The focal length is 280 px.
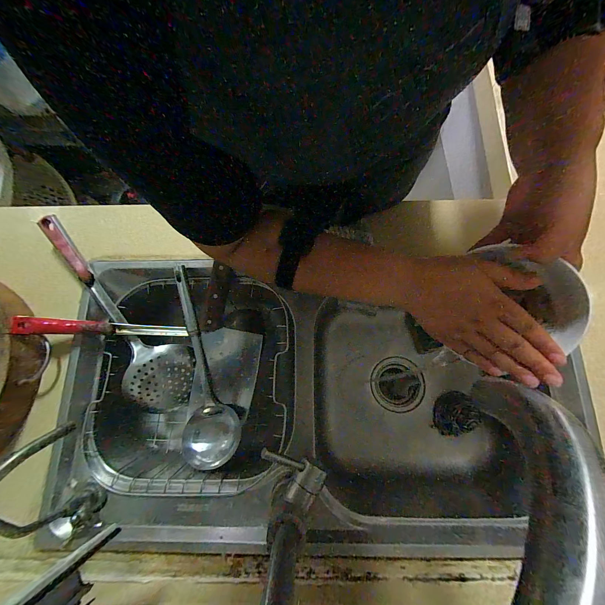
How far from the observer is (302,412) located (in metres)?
0.420

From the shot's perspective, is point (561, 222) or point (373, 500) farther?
point (373, 500)

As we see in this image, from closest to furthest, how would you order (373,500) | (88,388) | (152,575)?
(152,575), (88,388), (373,500)

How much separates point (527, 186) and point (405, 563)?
472 millimetres

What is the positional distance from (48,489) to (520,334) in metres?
0.610

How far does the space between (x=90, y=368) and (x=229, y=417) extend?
0.740ft

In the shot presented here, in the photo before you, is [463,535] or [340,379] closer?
[463,535]

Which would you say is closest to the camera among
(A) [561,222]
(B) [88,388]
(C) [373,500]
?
(A) [561,222]

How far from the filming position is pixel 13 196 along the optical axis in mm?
714

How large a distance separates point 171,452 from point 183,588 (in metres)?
0.191

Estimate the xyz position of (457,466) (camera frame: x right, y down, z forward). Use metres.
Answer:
(0.275, 0.291, 0.493)

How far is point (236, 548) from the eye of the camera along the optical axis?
35.5 cm

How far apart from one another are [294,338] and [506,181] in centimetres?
46.4

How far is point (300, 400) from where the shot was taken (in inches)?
16.72

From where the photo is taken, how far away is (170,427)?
0.500 meters

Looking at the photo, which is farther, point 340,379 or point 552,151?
point 340,379

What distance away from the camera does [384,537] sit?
369mm

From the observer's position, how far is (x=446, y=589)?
33.1cm

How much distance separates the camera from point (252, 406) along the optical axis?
46.4cm

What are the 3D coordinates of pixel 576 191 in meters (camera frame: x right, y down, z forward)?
(0.257, -0.105, 0.261)

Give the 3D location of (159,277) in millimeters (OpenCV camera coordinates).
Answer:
(-239, -42, 467)

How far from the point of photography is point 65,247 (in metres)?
0.426

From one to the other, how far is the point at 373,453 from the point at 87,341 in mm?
528
